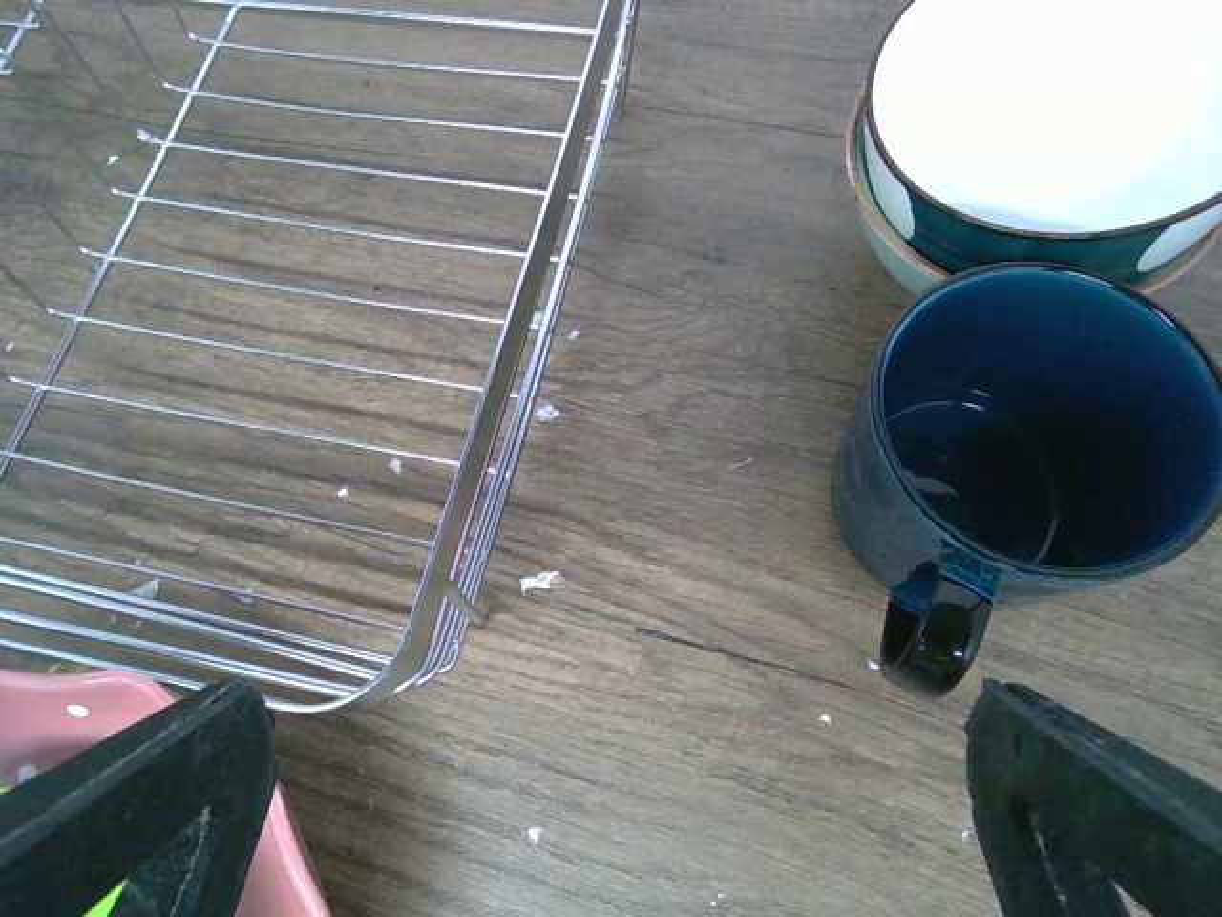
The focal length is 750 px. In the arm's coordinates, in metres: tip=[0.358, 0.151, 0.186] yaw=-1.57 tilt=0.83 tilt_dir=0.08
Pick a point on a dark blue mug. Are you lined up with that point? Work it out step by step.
Dark blue mug: pixel (1033, 444)
Where the gripper would land if lowered straight down: (660, 748)
Error right in the picture ≈ 0.134 m
Error up in the picture ≈ 0.100 m
Picture right, in the arm's axes = (cos(yaw), sin(yaw)) = (cos(-1.57), sin(-1.57)) = (0.001, -1.000)
Picture up, in the arm's axes = (-sin(yaw), cos(yaw)) = (1.000, 0.001)
Move = error right * picture right + error up * picture up = 0.134 * (0.001, -1.000) + 0.100 * (1.000, 0.001) = (0.100, -0.134) m
Target = tip + move = (0.358, 0.151) + (0.100, -0.134) = (0.458, 0.017) m
Length of the move = sqrt(0.100^2 + (-0.134)^2) = 0.167 m
Lined up (within 0.02 m)? 0.167 >= 0.02, so no
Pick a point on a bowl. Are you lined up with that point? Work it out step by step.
Bowl: pixel (1037, 128)
Where the gripper would land if lowered straight down: (660, 748)
Error right in the picture ≈ 0.118 m
Error up in the picture ≈ 0.170 m
Picture right, in the arm's axes = (cos(yaw), sin(yaw)) = (cos(-1.57), sin(-1.57)) = (0.001, -1.000)
Picture up, in the arm's axes = (-sin(yaw), cos(yaw)) = (1.000, 0.001)
Move = error right * picture right + error up * picture up = 0.118 * (0.001, -1.000) + 0.170 * (1.000, 0.001) = (0.170, -0.118) m
Target = tip + move = (0.358, 0.151) + (0.170, -0.118) = (0.528, 0.033) m
Length of the move = sqrt(0.170^2 + (-0.118)^2) = 0.207 m
Lined up (within 0.02 m)? 0.207 >= 0.02, so no
